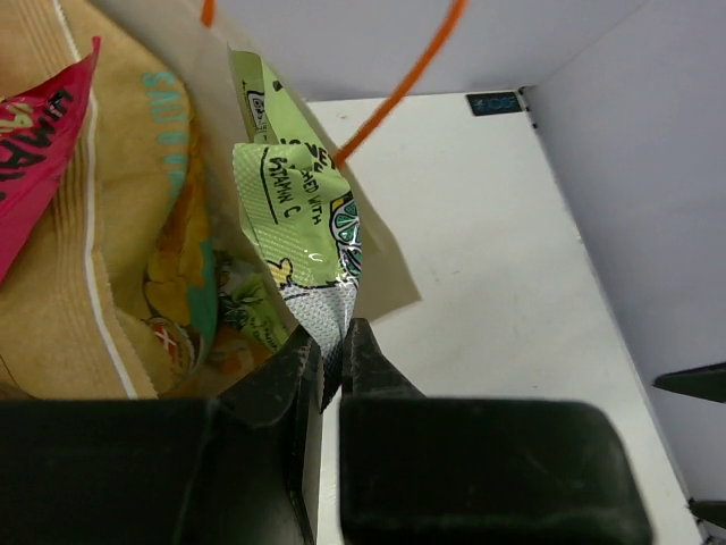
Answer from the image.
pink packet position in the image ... (35, 136)
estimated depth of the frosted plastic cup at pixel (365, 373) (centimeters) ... Frosted plastic cup not visible
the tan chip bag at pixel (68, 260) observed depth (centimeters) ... 13.2
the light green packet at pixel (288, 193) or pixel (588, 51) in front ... light green packet at pixel (288, 193)
